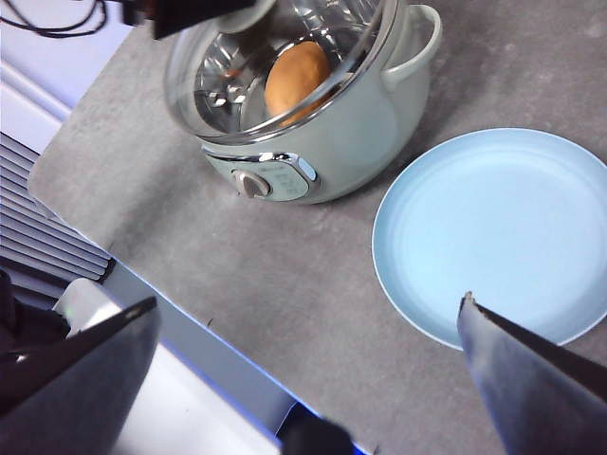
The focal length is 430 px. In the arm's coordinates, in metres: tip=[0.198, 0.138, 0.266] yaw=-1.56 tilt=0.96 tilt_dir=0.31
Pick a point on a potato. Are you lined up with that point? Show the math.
Potato: pixel (296, 79)
Going straight down, the gripper lands at: (435, 412)
Gap right in the picture ~ -0.075 m
Gap up in the picture ~ 0.290 m
Picture right, in the arm's axes = (cos(yaw), sin(yaw)) = (cos(-1.56), sin(-1.56)) = (0.011, -1.000)
Picture up, in the arm's axes = (-sin(yaw), cos(yaw)) = (1.000, 0.011)
Move = gap right * picture right + gap up * picture up = -0.075 * (0.011, -1.000) + 0.290 * (1.000, 0.011) = (0.289, 0.078) m
Goal = tip + move = (0.198, 0.138) + (0.289, 0.078) = (0.487, 0.216) m
Length of the move = sqrt(0.289**2 + 0.078**2) = 0.299 m
Lined up (within 0.02 m)? 0.299 >= 0.02, so no
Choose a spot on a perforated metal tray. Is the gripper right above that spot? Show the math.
Perforated metal tray: pixel (222, 94)
Going straight down, the gripper lands at: (435, 412)
Gap right in the picture ~ -0.170 m
Gap up in the picture ~ 0.319 m
Picture right, in the arm's axes = (cos(yaw), sin(yaw)) = (cos(-1.56), sin(-1.56)) = (0.011, -1.000)
Picture up, in the arm's axes = (-sin(yaw), cos(yaw)) = (1.000, 0.011)
Move = gap right * picture right + gap up * picture up = -0.170 * (0.011, -1.000) + 0.319 * (1.000, 0.011) = (0.317, 0.174) m
Goal = tip + move = (0.198, 0.138) + (0.317, 0.174) = (0.515, 0.312) m
Length of the move = sqrt(0.317**2 + 0.174**2) = 0.362 m
Lined up (within 0.02 m)? 0.362 >= 0.02, so no
